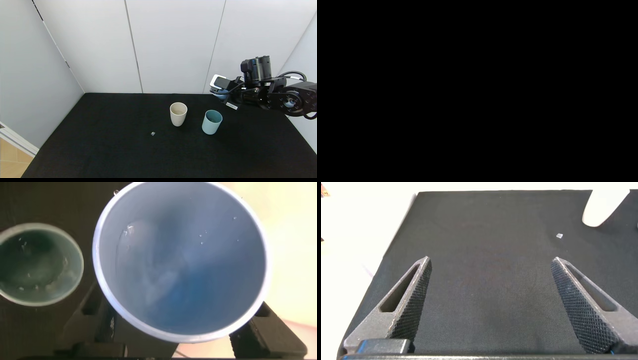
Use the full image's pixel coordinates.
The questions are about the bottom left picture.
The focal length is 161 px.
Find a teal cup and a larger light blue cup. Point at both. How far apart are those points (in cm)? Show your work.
Teal cup: at (40, 263), depth: about 21.6 cm
Larger light blue cup: at (183, 256), depth: about 13.1 cm
Offset across the image: about 18.0 cm
Depth offset = 21.6 - 13.1 = 8.5 cm
Total distance = sqrt(offset across the image^2 + depth offset^2) = sqrt(18.0^2 + 8.5^2) = 19.9 cm
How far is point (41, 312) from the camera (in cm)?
23.3
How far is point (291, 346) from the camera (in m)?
0.064
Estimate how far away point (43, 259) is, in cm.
21.7
